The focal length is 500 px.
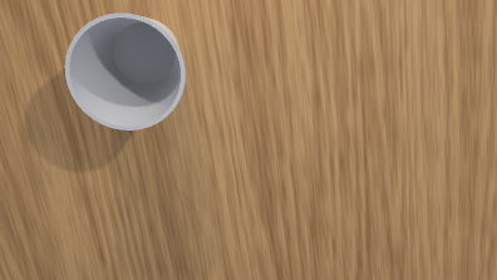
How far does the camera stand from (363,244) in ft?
1.591

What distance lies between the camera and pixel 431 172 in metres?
0.461

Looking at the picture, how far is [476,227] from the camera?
1.582 ft

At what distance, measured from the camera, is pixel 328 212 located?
1.550 feet

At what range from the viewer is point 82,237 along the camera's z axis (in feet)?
1.556

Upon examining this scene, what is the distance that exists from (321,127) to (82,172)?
0.218 m

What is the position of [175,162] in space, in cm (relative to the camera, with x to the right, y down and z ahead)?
(-6.6, 2.0, 45.1)

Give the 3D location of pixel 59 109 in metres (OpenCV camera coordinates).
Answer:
(-0.163, -0.026, 0.431)

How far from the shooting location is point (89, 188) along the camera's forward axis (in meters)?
0.457

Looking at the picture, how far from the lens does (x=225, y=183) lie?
0.459 metres

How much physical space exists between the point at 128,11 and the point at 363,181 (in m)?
0.254

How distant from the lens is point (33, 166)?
0.448m

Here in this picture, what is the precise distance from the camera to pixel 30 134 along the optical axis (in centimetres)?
43.8

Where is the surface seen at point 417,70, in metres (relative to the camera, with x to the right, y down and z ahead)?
(0.144, -0.060, 0.428)
